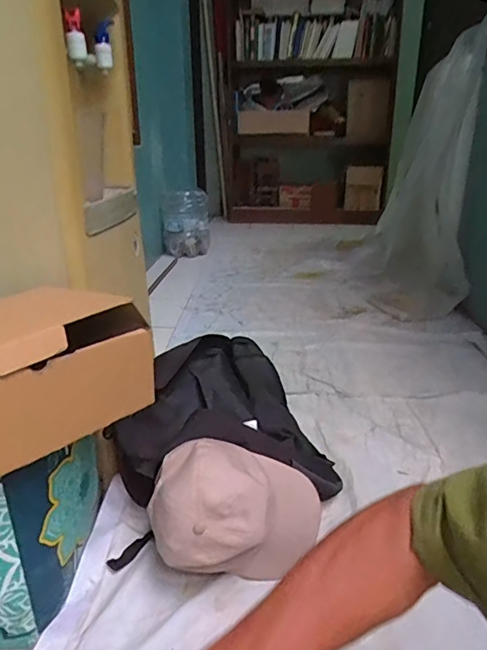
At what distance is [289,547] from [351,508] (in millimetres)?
200

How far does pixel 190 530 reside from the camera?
633mm

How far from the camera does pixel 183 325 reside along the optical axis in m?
1.610

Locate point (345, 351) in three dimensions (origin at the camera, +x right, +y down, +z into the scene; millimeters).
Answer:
(300, 78, 1437)

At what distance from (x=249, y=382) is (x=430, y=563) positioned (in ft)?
1.945

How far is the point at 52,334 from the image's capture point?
0.487 meters

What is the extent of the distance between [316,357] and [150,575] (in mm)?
801

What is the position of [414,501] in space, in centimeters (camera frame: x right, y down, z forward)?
(12.8, 13.3, 36.5)

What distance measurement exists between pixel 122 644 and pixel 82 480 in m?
0.211

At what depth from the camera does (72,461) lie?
2.093ft

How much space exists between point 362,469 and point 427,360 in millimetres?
547

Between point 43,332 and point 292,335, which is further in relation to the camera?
point 292,335

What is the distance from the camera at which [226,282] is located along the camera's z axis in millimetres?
2079

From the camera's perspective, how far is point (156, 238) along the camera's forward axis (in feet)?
7.998

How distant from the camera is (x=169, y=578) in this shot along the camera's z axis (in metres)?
0.718

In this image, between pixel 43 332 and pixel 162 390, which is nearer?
pixel 43 332

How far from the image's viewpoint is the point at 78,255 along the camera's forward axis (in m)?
0.740

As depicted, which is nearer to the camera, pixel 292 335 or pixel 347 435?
pixel 347 435

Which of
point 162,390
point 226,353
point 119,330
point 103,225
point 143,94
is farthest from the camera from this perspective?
point 143,94

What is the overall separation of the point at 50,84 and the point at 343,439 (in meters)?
0.824

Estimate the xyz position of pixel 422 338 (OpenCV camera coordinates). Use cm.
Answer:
(55.6, 4.2, 151.0)

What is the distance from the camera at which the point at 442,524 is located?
0.337m

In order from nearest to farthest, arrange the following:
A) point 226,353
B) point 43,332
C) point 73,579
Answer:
point 43,332 → point 73,579 → point 226,353
